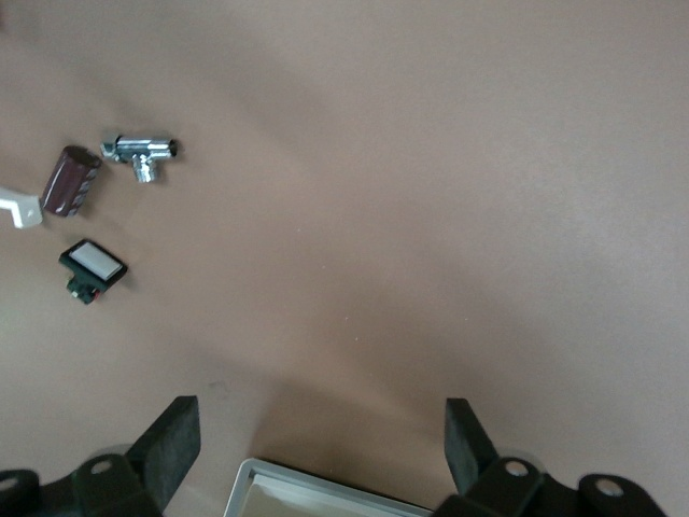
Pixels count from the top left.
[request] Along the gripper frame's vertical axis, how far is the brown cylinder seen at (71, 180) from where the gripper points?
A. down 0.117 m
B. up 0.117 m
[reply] B
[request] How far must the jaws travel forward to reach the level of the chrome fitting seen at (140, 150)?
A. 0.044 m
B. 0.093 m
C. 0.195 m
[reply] C
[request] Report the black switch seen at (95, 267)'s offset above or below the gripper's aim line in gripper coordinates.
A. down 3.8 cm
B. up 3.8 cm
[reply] B
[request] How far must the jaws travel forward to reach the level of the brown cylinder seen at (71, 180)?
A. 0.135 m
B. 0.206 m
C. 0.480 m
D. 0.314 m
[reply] B
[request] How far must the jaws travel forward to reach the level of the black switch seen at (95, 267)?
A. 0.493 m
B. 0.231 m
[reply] B
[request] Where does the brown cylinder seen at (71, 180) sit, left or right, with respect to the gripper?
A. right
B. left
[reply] B
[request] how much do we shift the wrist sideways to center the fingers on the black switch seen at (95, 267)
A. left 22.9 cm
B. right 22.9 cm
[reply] A
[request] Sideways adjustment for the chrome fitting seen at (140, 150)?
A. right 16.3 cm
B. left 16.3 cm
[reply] B
